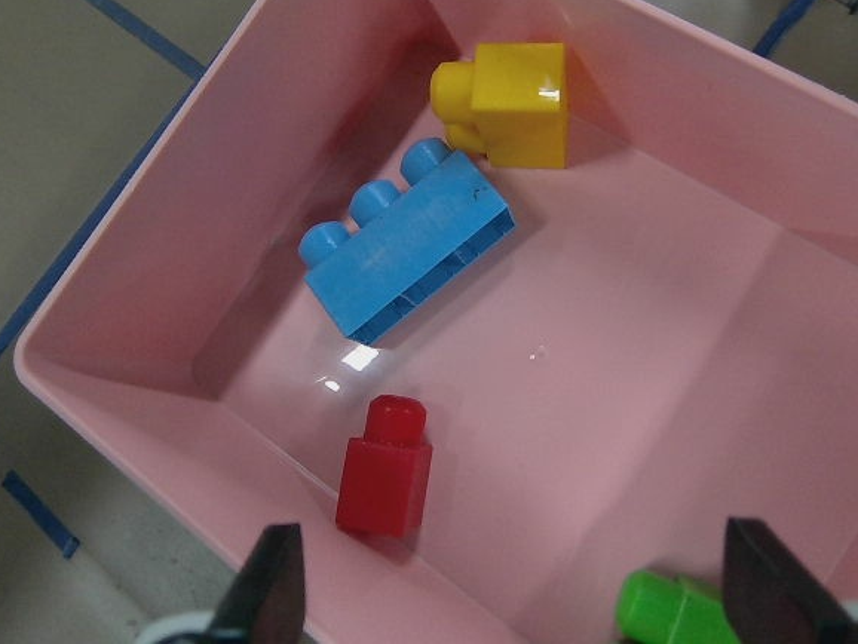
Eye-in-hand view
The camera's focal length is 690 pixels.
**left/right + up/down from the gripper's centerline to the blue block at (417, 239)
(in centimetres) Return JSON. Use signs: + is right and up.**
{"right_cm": -3.1, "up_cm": 6.2}

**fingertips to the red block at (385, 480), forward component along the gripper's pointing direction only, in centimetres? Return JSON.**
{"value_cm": 13.7}

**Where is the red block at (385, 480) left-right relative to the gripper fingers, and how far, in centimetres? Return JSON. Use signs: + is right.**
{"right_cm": -4.4}

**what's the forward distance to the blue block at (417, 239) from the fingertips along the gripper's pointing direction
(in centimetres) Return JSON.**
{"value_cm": 16.3}

